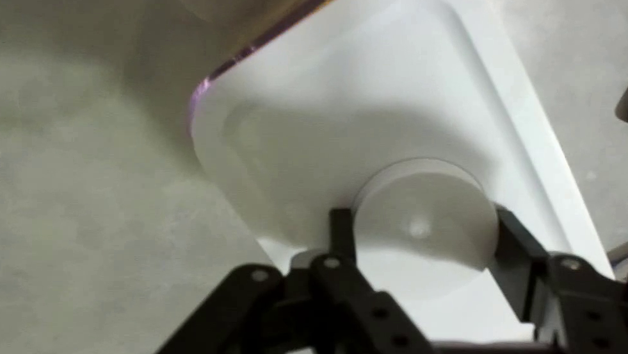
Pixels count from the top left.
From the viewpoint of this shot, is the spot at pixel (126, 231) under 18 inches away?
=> Yes
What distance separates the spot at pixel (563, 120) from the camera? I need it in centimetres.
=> 35.7
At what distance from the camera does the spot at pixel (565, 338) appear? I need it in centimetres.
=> 8.7
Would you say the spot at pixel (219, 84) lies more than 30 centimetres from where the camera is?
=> No
